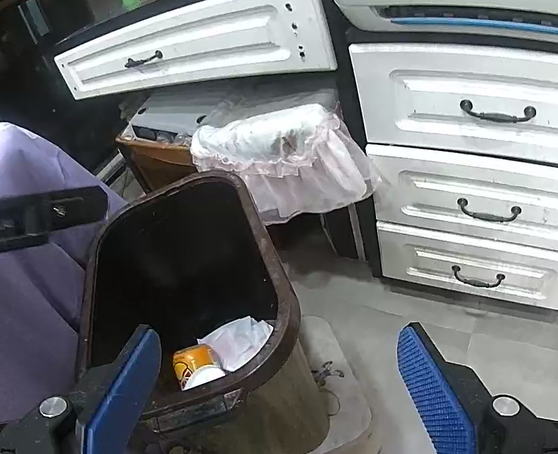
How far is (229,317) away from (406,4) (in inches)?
20.57

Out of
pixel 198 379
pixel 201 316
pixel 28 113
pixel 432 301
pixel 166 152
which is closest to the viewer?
pixel 198 379

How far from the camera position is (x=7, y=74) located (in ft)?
4.472

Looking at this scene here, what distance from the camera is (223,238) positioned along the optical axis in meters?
0.527

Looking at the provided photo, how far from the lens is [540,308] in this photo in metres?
0.710

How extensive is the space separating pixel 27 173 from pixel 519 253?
74.8cm

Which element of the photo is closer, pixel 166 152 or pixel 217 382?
pixel 217 382

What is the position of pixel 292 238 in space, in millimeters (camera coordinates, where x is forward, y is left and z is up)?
(1095, -39, -32)

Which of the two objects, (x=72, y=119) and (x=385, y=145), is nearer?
(x=385, y=145)

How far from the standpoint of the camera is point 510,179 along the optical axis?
0.508m

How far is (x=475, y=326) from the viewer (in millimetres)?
744

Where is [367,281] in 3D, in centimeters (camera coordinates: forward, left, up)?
(92.1, -21.8, -13.5)

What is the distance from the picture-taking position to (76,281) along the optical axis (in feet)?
1.211

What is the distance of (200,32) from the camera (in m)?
0.593

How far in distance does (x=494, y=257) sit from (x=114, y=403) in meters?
0.707

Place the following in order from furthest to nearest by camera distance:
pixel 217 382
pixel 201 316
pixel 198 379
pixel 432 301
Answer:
pixel 432 301, pixel 201 316, pixel 198 379, pixel 217 382

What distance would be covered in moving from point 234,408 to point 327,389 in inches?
12.65

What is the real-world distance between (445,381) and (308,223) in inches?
39.69

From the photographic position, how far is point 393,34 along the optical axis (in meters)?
0.466

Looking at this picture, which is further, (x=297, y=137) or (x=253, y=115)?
(x=253, y=115)

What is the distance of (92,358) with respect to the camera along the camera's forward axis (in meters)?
0.313

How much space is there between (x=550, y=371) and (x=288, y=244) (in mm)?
766

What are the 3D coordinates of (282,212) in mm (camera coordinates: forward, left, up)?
(770, -6, 29)
